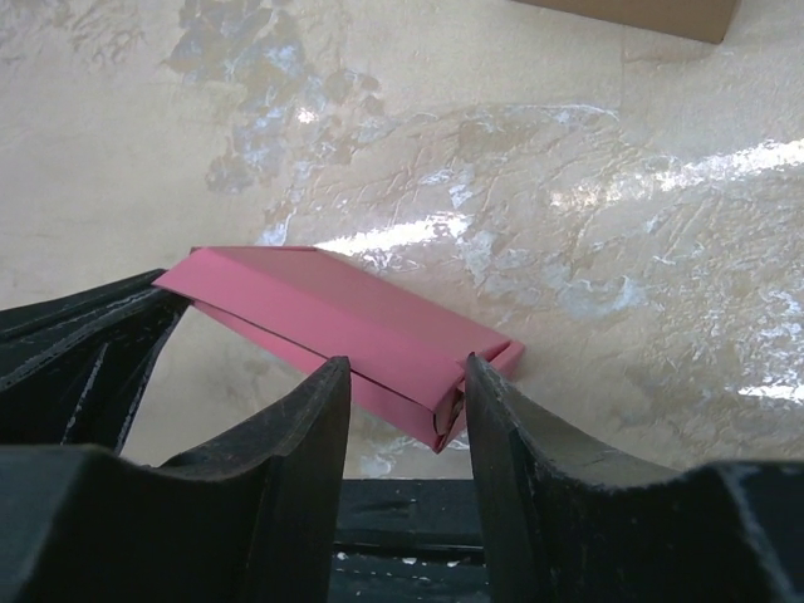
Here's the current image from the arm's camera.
end effector to the brown box @ column 699, row 19 axial:
115 mm
the pink-red card paper box @ column 308, row 307 z-depth:
183 mm
the pink-red card paper box @ column 308, row 307 sideways distance from gripper:
Left by 37 mm
